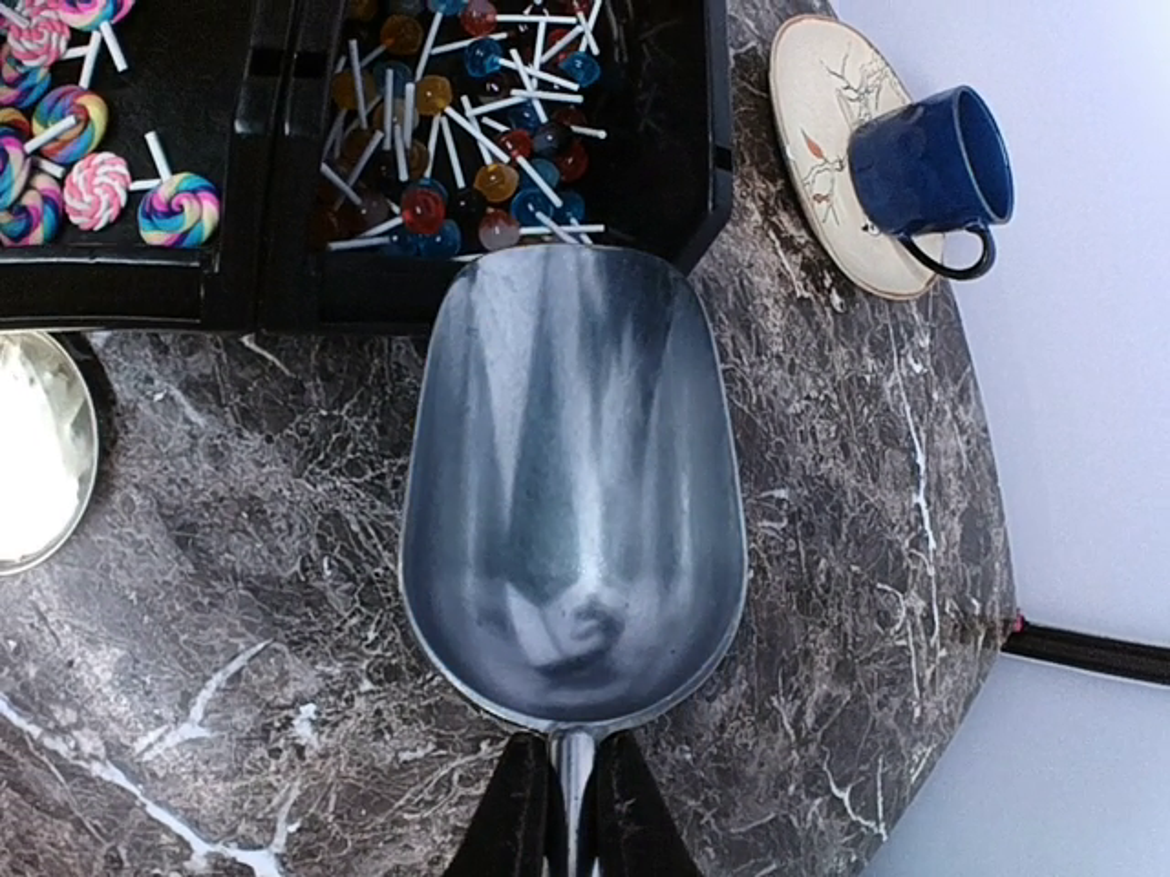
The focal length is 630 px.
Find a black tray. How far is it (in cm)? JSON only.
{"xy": [205, 77], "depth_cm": 15.7}
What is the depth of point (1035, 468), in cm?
48.6
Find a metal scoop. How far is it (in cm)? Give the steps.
Pixel: (574, 552)
Opposite edges: (403, 549), (744, 572)
Span in pixels = √((744 − 403)² + (572 − 549)²) = 342 px
True span ≈ 6.0 cm
Distance = focal length × true span ÷ span in pixels = 630 × 6.0 ÷ 342 = 11.1 cm
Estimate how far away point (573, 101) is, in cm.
20.8
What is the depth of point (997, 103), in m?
0.346
